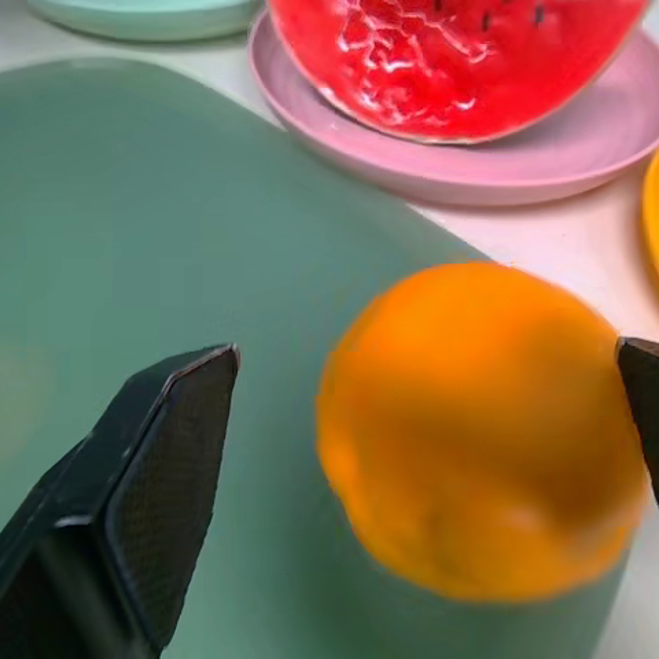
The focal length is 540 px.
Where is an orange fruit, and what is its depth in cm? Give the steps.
Position in the image: (481, 446)
Edge pixels: (439, 267), (511, 600)
Size in pixels = sqrt((511 - 439)^2 + (600 - 267)^2) = 341 px
Real size ≈ 6.3 cm
Depth = focal length * real size / size in pixels = 540 * 6.3 / 341 = 10.0 cm
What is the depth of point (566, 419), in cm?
9.3
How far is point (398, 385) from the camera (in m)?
0.098
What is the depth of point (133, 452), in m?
0.063
